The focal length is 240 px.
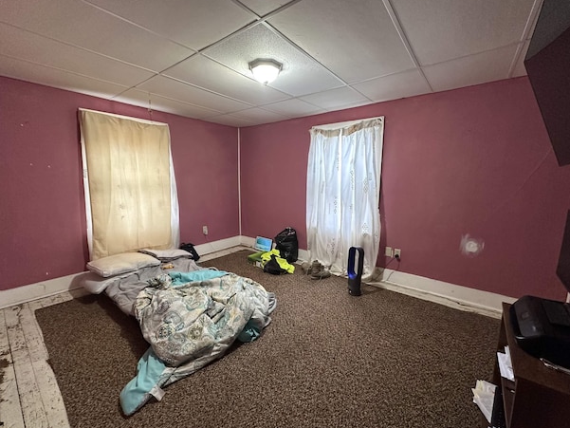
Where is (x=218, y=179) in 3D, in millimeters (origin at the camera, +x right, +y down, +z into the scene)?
(-1145, -590, 4169)

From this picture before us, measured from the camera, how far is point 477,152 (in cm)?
242

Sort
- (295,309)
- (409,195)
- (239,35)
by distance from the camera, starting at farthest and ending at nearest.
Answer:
(409,195) → (295,309) → (239,35)

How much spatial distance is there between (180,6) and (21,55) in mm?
1494

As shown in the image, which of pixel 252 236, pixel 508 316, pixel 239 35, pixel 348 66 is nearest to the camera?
pixel 508 316

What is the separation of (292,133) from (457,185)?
7.43 feet

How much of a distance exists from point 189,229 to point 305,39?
311cm

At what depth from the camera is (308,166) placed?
3.53 metres

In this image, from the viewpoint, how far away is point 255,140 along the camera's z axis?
421 cm

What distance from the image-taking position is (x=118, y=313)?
7.58 feet

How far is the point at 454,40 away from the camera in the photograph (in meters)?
1.60

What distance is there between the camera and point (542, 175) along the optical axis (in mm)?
2171

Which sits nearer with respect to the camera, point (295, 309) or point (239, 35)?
point (239, 35)

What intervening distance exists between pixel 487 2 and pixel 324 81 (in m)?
1.22

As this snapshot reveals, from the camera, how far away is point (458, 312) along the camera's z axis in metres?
2.40

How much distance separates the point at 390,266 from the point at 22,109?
4.22 meters

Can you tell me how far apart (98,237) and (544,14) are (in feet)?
12.2

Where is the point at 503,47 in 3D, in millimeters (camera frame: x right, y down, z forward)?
(1483, -1133, 1690)

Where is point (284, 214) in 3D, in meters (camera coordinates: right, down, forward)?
(-0.02, 0.01, 4.02)

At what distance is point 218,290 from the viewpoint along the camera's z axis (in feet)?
7.01

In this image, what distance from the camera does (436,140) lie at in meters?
2.63

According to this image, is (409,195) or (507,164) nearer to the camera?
(507,164)

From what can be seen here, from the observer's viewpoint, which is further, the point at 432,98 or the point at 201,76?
the point at 432,98
